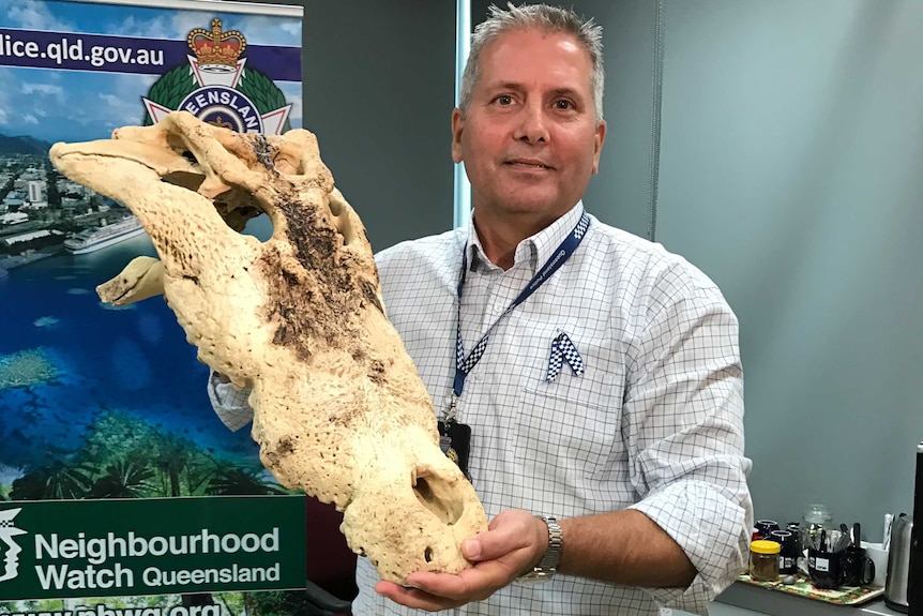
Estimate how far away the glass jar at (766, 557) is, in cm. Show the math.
Endpoints: (764, 539), (764, 581)
Physical span: about 15.6 cm
Span in the image = 581 - 539 = 42 px
Focal length: about 860 px
Depth = focal length * physical span / span in the image = 860 * 15.6 / 42 = 319.4 cm
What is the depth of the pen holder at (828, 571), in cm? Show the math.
Endpoints: (826, 550), (826, 589)
Physical span: about 14.0 cm
Span in the image = 589 - 550 = 39 px
Depth = focal length * physical span / span in the image = 860 * 14.0 / 39 = 308.7 cm
